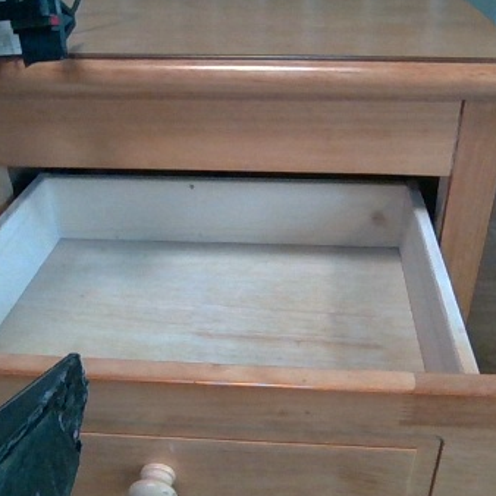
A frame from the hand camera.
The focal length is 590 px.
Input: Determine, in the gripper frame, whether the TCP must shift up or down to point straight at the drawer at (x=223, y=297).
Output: Down.
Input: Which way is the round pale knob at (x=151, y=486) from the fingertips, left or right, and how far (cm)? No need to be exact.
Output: Left: 7 centimetres.
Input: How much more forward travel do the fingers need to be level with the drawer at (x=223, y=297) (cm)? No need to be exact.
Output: 32 centimetres.
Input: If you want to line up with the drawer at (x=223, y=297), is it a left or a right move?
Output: Left.
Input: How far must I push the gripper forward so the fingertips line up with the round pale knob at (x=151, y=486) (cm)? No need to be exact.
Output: 12 centimetres.
